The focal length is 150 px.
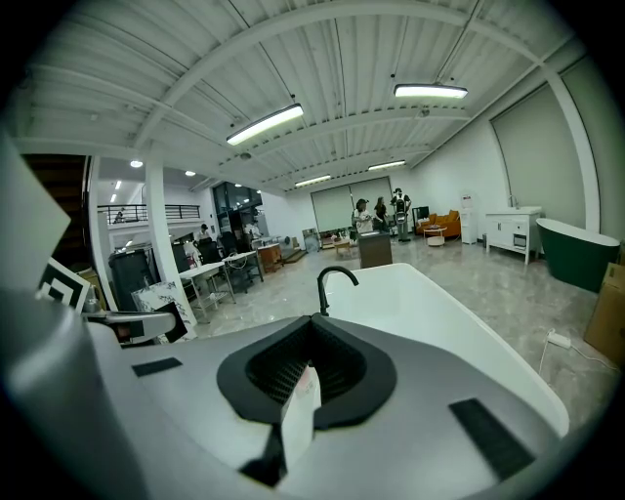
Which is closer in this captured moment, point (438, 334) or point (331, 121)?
point (438, 334)

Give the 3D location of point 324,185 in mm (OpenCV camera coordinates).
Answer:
(355, -2335, 5219)

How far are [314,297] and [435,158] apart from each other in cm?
543.2

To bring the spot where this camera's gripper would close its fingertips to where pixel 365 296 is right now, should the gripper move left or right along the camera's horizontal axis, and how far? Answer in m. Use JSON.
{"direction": "right", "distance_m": 0.470}

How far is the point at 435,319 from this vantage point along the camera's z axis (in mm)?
664

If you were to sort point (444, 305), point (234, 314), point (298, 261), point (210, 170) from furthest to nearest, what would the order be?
1. point (298, 261)
2. point (210, 170)
3. point (234, 314)
4. point (444, 305)

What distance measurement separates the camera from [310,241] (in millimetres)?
5804

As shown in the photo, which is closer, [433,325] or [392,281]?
[433,325]

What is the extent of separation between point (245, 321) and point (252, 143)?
3.132 m

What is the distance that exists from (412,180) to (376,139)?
2.624 meters

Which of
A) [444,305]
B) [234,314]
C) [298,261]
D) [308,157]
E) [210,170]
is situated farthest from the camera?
[298,261]

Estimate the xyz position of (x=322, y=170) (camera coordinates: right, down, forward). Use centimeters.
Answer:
(25.3, -257.4, 456.3)

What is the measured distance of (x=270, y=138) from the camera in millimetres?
2410

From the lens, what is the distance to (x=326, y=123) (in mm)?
2204

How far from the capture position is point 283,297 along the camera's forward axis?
2396 mm

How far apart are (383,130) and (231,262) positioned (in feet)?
14.594

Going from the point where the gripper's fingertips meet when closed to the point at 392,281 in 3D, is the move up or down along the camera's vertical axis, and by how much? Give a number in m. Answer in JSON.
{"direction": "down", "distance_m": 0.250}

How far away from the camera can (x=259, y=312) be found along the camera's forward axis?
2.003 m

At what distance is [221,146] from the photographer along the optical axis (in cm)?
219.6

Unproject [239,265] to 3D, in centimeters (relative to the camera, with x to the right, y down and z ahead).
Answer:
(-163.4, 37.2, 299.0)

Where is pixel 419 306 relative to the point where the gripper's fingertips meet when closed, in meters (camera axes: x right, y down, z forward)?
(0.736, 0.354, 0.763)

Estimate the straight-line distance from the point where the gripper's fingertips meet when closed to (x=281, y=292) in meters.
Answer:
2.686

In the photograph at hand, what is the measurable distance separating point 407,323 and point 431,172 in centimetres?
535.4

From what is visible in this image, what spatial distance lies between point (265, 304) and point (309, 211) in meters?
4.037

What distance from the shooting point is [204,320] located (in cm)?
184.4

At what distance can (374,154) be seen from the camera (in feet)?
12.551

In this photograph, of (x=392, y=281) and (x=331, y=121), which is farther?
(x=331, y=121)
